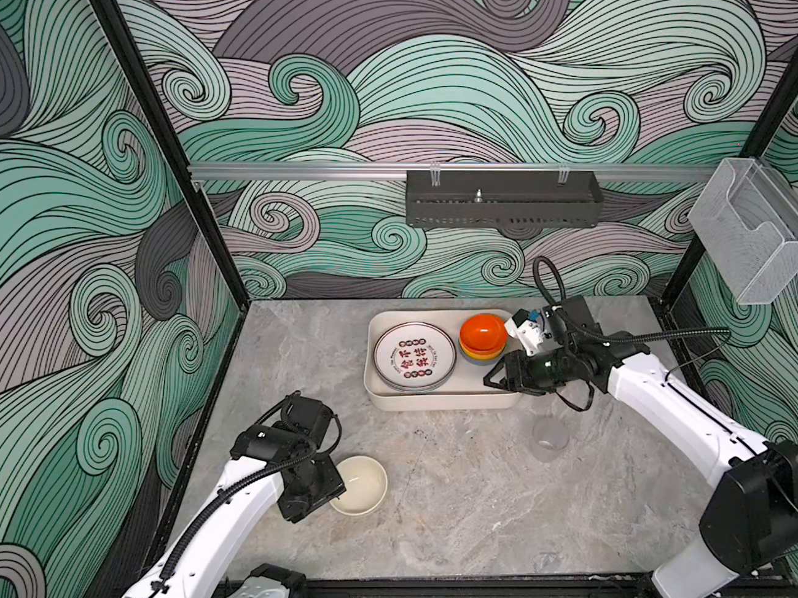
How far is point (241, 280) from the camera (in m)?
1.235
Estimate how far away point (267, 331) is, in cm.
118.1
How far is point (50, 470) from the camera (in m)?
0.658
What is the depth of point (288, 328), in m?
1.189
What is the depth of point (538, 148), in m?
0.967
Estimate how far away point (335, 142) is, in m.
0.955
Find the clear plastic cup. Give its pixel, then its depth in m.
(548, 441), 0.965 m
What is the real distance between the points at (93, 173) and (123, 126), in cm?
13.4
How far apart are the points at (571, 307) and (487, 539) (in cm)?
47.0
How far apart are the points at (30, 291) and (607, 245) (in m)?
1.156
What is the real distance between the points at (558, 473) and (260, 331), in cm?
81.2
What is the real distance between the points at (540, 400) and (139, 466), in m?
0.838
